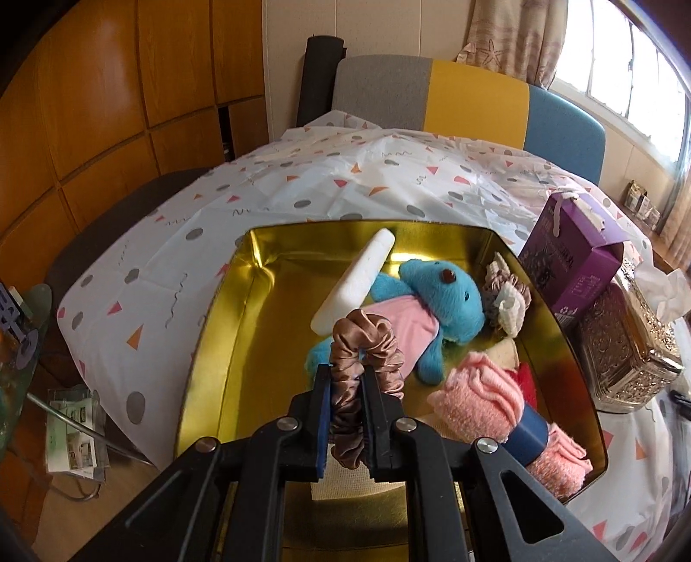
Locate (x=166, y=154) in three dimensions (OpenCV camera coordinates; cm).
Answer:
(-66.5, -55.4, 72.0)

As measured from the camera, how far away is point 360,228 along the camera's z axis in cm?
26.9

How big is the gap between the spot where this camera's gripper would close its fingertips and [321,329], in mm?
75

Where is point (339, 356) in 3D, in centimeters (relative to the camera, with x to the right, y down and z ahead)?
(-0.2, 2.2, 10.5)

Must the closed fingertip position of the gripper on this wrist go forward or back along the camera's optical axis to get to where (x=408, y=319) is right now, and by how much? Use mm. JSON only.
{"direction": "forward", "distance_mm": 56}

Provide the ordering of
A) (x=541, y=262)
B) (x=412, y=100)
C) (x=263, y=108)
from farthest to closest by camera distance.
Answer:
(x=263, y=108) > (x=412, y=100) > (x=541, y=262)

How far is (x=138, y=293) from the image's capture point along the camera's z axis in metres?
0.269

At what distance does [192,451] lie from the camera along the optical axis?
5.9 centimetres

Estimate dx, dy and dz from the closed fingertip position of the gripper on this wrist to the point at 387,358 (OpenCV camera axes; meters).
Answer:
(0.019, -0.011, -0.021)

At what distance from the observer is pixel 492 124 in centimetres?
67.2

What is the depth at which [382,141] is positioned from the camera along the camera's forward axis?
0.521 m

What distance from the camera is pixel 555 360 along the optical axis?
16.7cm

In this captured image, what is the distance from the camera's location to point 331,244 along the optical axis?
0.930ft

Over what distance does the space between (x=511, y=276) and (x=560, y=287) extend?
61 mm

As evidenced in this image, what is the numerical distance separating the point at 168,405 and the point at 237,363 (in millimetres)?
76

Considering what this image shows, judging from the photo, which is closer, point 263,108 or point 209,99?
point 209,99

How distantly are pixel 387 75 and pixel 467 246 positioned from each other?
2.940 ft

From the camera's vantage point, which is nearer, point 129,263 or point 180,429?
point 180,429

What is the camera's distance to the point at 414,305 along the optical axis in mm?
190

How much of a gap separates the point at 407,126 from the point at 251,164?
58.8 cm

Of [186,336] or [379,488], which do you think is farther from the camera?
[186,336]

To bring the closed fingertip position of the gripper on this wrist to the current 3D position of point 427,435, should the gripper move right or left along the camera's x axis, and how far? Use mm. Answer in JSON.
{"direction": "right", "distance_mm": 26}

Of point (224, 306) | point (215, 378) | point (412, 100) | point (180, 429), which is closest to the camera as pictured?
point (180, 429)

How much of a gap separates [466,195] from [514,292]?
0.339 m

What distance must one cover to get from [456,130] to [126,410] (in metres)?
1.097

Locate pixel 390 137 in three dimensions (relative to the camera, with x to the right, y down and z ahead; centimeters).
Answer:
(11.2, -38.9, 53.5)

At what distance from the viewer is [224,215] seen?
38.7 centimetres
